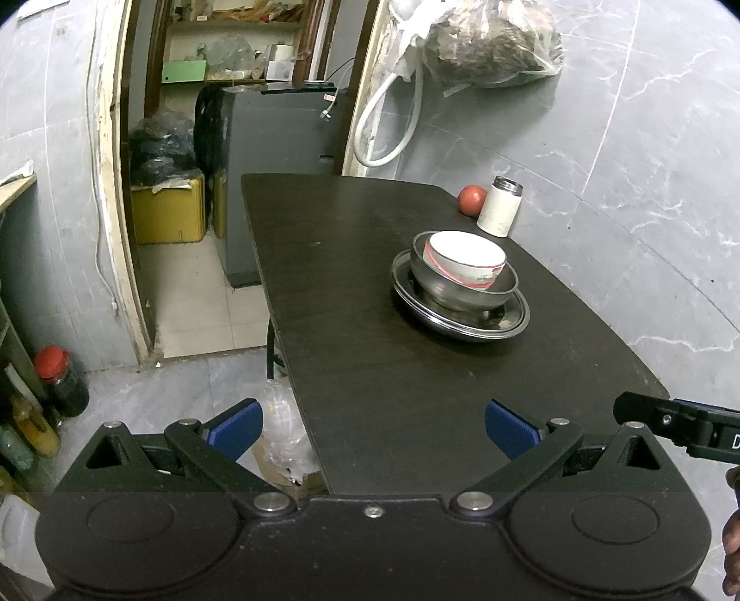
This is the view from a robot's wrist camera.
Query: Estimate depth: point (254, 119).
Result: 103.8 centimetres
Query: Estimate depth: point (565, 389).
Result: 33.7 centimetres
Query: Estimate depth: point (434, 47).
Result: 51.7 centimetres
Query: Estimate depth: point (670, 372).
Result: 38.0 centimetres
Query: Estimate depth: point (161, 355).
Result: 113.3 centimetres
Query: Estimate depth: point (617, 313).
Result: 46.7 centimetres
